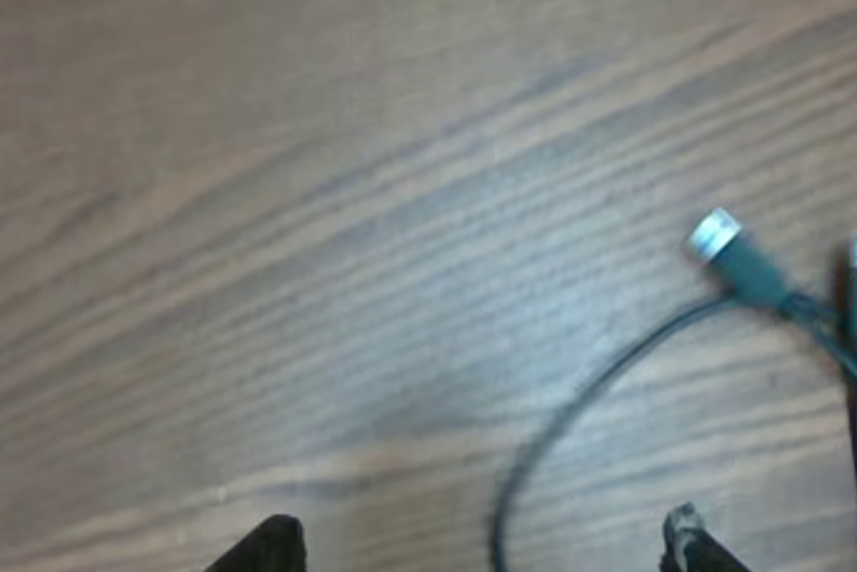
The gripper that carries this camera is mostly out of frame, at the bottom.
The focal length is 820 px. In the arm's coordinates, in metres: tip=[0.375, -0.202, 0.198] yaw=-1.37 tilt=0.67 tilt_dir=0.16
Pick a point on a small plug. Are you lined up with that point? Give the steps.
Small plug: pixel (720, 241)
Where the gripper would land if lowered straight down: (476, 490)
Gap right in the image ≈ 0.091 m
Gap up in the image ≈ 0.093 m
Image right, in the arm's axes = (cos(yaw), sin(yaw)) = (cos(-1.37), sin(-1.37)) = (0.199, -0.980)
Image up, in the arm's axes = (-sin(yaw), cos(yaw)) = (0.980, 0.199)
Move = gap right × image right + gap up × image up = 0.091 × (0.199, -0.980) + 0.093 × (0.980, 0.199) = (0.109, -0.071) m
Target = tip + move = (0.375, -0.202) + (0.109, -0.071) = (0.484, -0.273) m
Distance to move = √(0.109² + (-0.071)²) = 0.130 m
Lined up (within 0.02 m)? 0.130 ≥ 0.02, so no
